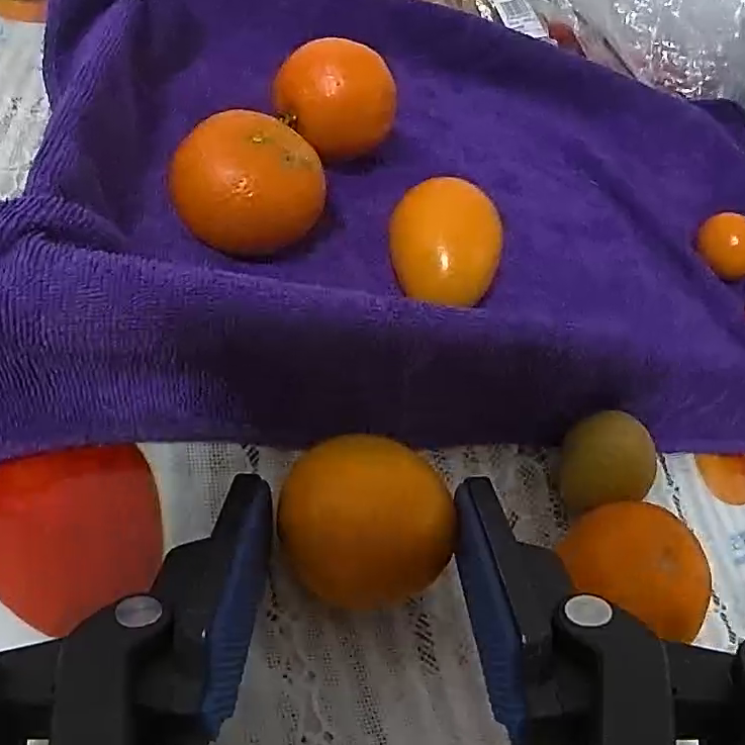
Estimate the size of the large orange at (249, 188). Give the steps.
Real size ≈ 4.0 cm
Endpoints: (192, 130), (299, 238)
Size in pixels = √((299 − 192)² + (238 − 130)²) = 152 px
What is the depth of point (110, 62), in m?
0.158
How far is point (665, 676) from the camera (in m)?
0.061
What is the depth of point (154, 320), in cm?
10.9
